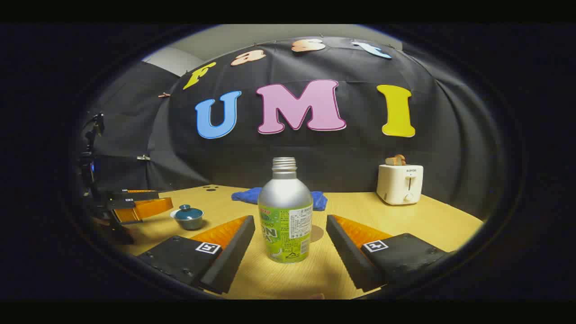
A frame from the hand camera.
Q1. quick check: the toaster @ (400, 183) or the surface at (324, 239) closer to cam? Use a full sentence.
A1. Between the toaster @ (400, 183) and the surface at (324, 239), the one more in the foreground is the surface at (324, 239).

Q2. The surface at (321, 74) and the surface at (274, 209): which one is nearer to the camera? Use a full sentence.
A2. Measured from the camera, the closer of the surface at (321, 74) and the surface at (274, 209) is the surface at (274, 209).

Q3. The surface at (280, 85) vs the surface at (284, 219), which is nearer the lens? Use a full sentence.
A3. Looking at the surface at (280, 85) and the surface at (284, 219), the camera sits closer to the surface at (284, 219).

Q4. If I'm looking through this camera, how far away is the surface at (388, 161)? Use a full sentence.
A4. Looking through the camera, the surface at (388, 161) is about 0.543m away.

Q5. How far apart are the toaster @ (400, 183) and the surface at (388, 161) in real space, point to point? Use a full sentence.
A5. A string stretched from the toaster @ (400, 183) to the surface at (388, 161) would measure 0.189m.

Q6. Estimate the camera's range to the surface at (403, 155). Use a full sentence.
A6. As far as I can tell, the surface at (403, 155) is 0.540m from the camera.

